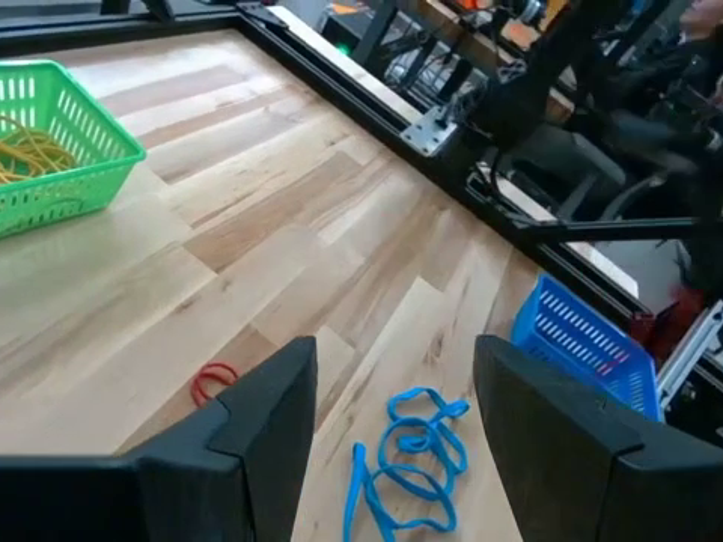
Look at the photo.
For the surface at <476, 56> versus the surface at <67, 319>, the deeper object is the surface at <476, 56>.
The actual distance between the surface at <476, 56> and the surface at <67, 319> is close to 158 centimetres.
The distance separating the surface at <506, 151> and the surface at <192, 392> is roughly 50 centimetres.
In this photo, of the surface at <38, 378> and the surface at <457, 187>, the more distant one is the surface at <457, 187>.
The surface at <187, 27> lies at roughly 61 centimetres from the camera.
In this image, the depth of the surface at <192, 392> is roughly 31 centimetres.
